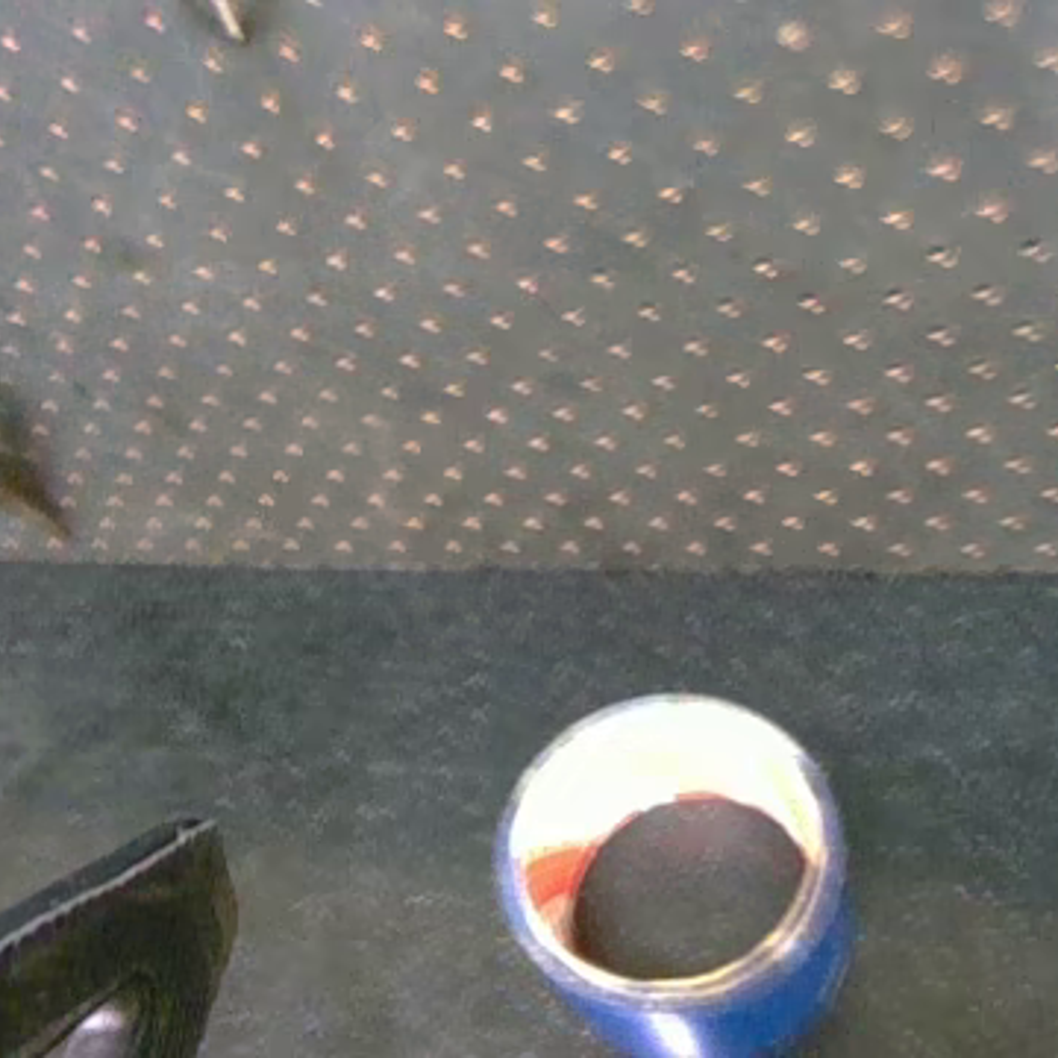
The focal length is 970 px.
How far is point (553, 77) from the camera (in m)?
0.261
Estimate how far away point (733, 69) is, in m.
0.251
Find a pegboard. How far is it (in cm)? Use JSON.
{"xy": [877, 283], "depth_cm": 28.4}
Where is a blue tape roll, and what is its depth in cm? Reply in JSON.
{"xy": [668, 747], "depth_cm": 29.0}
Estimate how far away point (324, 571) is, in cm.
42.4
